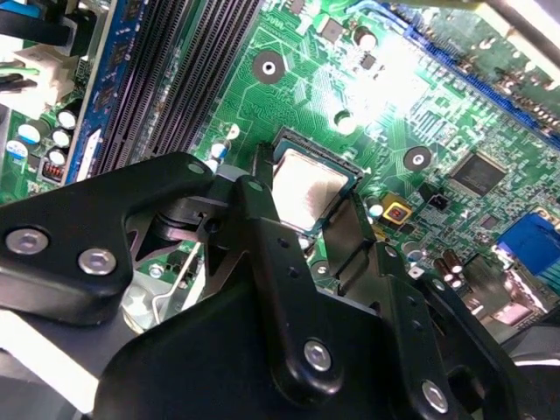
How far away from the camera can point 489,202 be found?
16.5cm

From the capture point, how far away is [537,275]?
15.4cm

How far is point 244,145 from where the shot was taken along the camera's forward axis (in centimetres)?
14.7

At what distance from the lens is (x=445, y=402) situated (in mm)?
69

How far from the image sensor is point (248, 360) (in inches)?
2.49

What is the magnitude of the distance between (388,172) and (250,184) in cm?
7.2

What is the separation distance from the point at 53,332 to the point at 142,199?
3.5 cm

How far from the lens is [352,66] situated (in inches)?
5.12

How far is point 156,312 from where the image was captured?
20.5 centimetres

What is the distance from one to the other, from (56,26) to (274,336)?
4.06 inches

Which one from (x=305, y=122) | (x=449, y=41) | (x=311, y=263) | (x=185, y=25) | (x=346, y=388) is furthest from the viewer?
(x=311, y=263)

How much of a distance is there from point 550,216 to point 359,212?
0.10m

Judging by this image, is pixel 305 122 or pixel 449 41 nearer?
pixel 449 41

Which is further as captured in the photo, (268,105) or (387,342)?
(268,105)

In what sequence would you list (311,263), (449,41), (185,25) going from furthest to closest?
(311,263) > (185,25) > (449,41)

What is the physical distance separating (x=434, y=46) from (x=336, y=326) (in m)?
0.10

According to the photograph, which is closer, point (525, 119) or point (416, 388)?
point (416, 388)

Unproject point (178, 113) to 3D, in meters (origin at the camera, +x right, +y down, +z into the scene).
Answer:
(-0.039, -0.037, 0.134)

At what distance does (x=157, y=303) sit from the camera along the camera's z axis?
0.20m

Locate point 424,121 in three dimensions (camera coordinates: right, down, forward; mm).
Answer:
(60, -36, 142)

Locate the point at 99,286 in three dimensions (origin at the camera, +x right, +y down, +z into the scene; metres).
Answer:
(-0.032, 0.014, 0.061)

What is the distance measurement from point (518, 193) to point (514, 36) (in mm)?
127

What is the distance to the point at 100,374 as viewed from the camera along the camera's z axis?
5.8cm
